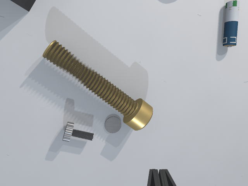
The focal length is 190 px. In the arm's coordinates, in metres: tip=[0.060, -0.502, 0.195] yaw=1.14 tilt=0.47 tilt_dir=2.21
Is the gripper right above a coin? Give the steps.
Coin: at (112, 125)
Spot straight below the gripper: (114, 123)
Error right in the image ≈ -0.003 m
Error up in the image ≈ -0.001 m
Image right, in the arm's axes = (cos(yaw), sin(yaw)) = (cos(1.14), sin(1.14)) = (0.418, 0.909)
Image up, in the arm's axes = (-sin(yaw), cos(yaw)) = (-0.909, 0.418)
Move = error right × image right + error up × image up = -0.003 × (0.418, 0.909) + (-0.001) × (-0.909, 0.418) = (0.000, -0.003) m
Goal = tip + move = (0.060, -0.502) + (0.000, -0.003) = (0.060, -0.505) m
Length of the move = √(0.000² + (-0.003)²) = 0.003 m
Lined up (within 0.02 m)? 0.003 < 0.02, so yes
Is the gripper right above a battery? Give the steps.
Battery: at (231, 23)
Spot straight below the gripper: (114, 123)
Error right in the image ≈ 0.135 m
Error up in the image ≈ 0.114 m
Image right, in the arm's axes = (cos(yaw), sin(yaw)) = (cos(1.14), sin(1.14)) = (0.418, 0.909)
Image up, in the arm's axes = (-sin(yaw), cos(yaw)) = (-0.909, 0.418)
Move = error right × image right + error up × image up = 0.135 × (0.418, 0.909) + 0.114 × (-0.909, 0.418) = (-0.047, 0.170) m
Goal = tip + move = (0.060, -0.502) + (-0.047, 0.170) = (0.013, -0.332) m
Length of the move = √((-0.047)² + 0.170²) = 0.176 m
Lined up (within 0.02 m)? 0.176 ≥ 0.02, so no
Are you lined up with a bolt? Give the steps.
Bolt: at (75, 133)
Spot straight below the gripper: (114, 123)
Error right in the image ≈ -0.042 m
Error up in the image ≈ -0.005 m
Image right, in the arm's axes = (cos(yaw), sin(yaw)) = (cos(1.14), sin(1.14)) = (0.418, 0.909)
Image up, in the arm's axes = (-sin(yaw), cos(yaw)) = (-0.909, 0.418)
Move = error right × image right + error up × image up = -0.042 × (0.418, 0.909) + (-0.005) × (-0.909, 0.418) = (-0.013, -0.040) m
Goal = tip + move = (0.060, -0.502) + (-0.013, -0.040) = (0.047, -0.542) m
Length of the move = √((-0.013)² + (-0.040)²) = 0.042 m
Lined up (within 0.02 m)? 0.042 ≥ 0.02, so no
